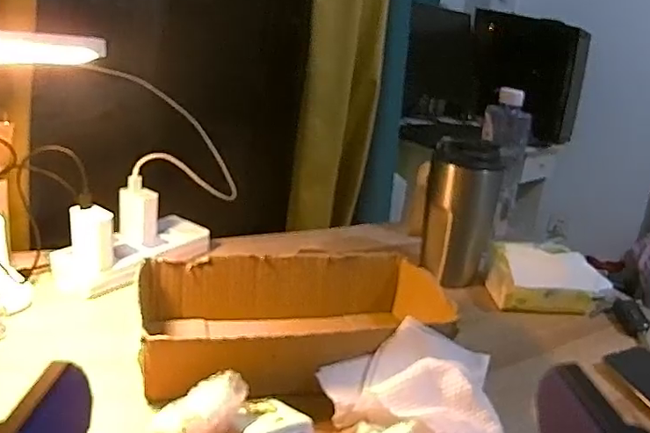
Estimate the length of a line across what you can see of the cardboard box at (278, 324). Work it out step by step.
True size ≈ 28.1 cm
Edges: (143, 329), (455, 318)
Size in the image = sqrt((455 - 143)^2 + (329 - 318)^2) = 312 px
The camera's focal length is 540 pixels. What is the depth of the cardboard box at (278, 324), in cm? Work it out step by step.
Distance = focal length * true size / size in the image = 540 * 28.1 / 312 = 48.6 cm
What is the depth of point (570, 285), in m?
0.562
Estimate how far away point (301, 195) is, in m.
1.191
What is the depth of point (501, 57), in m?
1.884
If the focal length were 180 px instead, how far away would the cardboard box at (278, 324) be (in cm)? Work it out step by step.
Distance = focal length * true size / size in the image = 180 * 28.1 / 312 = 16.2 cm
